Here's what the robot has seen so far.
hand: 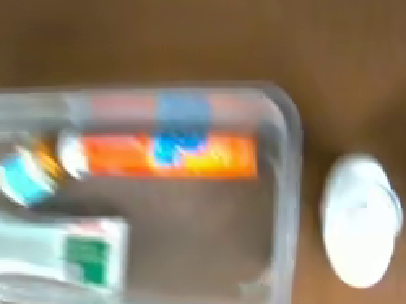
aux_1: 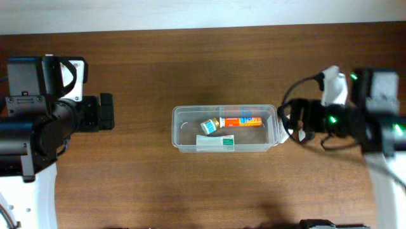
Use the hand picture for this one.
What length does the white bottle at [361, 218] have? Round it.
I'd guess 7cm.
